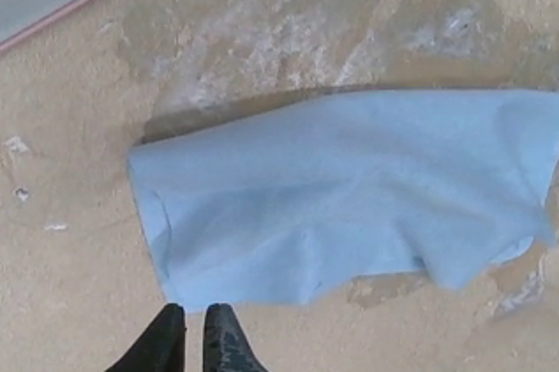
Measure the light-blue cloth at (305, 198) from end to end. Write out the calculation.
Actual span ~ 12.9 cm
Edges: (140, 214), (551, 176)
Span in pixels = sqrt((551 - 140)**2 + (214 - 176)**2) = 413 px
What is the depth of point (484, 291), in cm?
23.5
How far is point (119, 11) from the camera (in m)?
0.167
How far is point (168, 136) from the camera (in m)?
0.184
